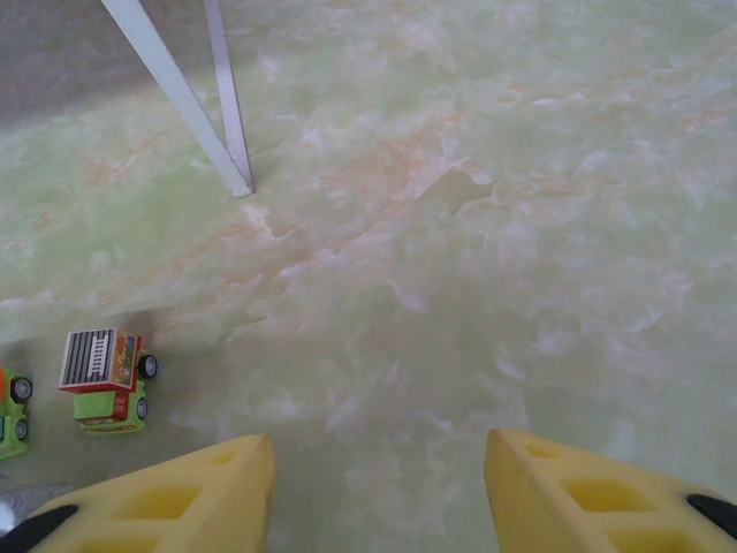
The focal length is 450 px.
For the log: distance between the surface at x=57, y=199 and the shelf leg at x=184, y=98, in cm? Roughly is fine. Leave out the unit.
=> 16
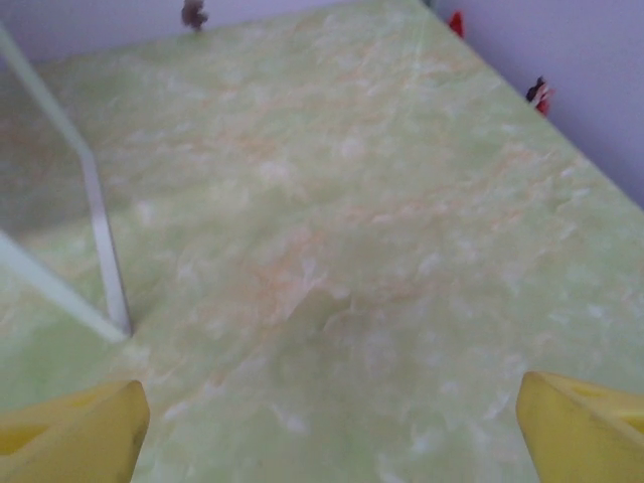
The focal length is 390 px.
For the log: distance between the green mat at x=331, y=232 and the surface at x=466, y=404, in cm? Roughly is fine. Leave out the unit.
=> 16
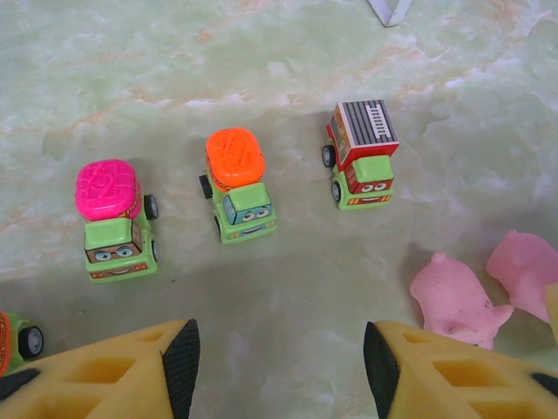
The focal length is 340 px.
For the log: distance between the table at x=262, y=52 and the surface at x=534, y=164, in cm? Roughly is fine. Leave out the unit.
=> 19
